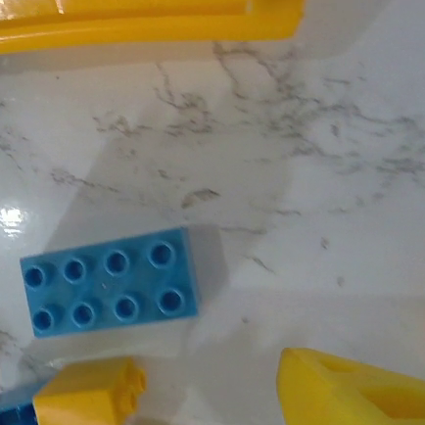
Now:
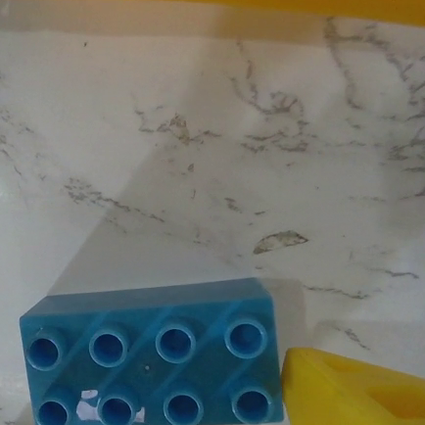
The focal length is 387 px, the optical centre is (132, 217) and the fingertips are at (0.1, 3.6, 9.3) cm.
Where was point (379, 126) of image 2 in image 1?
[258, 108]
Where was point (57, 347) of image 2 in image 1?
[42, 272]
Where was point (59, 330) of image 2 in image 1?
[44, 264]
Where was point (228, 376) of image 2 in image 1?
[155, 284]
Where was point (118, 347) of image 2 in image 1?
[80, 269]
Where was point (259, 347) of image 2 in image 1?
[170, 259]
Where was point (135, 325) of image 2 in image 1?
[92, 256]
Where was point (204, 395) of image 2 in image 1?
[140, 298]
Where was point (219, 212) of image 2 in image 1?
[155, 180]
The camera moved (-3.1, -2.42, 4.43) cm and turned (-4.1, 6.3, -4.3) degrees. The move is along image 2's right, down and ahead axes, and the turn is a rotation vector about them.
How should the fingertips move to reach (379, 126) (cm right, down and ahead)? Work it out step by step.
In image 1: (258, 108)
Lens distortion: small
Without the rotation = (258, 108) rotated by (4.1, -6.3, 4.3) degrees = (223, 89)
Disparity in x = 223 - 379 = -156 px
Pixels from centre = 223 - 132 = 91 px
Depth = (focal length * move right - pixels from centre * move ahead) / disparity = (387 * (-3.1) - 91 * 4.43) / (-156) = (-1199.7 - 403.13) / (-156) = -1602.83 / (-156) = 10.3 cm
Right of the camera = (x - centre x) * depth / focal length = (379 - 132) * 10.3 / 387 = 6.6 cm
Down from the camera = (y - centre y) * depth / focal length = (126 - 217) * 10.3 / 387 = -2.4 cm
From the fingertips = (right, down, depth) - fingertips = (6.6, -2.4, 10.3) - (0.1, 3.6, 9.3) = (6.5, -6.0, 1.0) cm
Between the fingers? no
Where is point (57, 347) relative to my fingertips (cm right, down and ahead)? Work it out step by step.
In image 1: (42, 272)
Lens distortion: small
Without the rotation = (42, 272) rotated by (4.1, -6.3, 4.3) degrees = (-6, 237)
Disparity in y = 237 - 347 = -110 px
Pixels from centre = 237 - 217 = 20 px
Depth = (focal length * move down - pixels from centre * move ahead) / disparity = (387 * (-2.42) - 20 * 4.43) / (-110) = (-936.54 - 88.6) / (-110) = -1025.14 / (-110) = 9.3 cm
Right of the camera = (x - centre x) * depth / focal length = (57 - 132) * 9.3 / 387 = -1.8 cm
Down from the camera = (y - centre y) * depth / focal length = (347 - 217) * 9.3 / 387 = 3.1 cm
From the fingertips = (right, down, depth) - fingertips = (-1.8, 3.1, 9.3) - (0.1, 3.6, 9.3) = (-1.9, -0.5, 0.0) cm
Between the fingers? yes
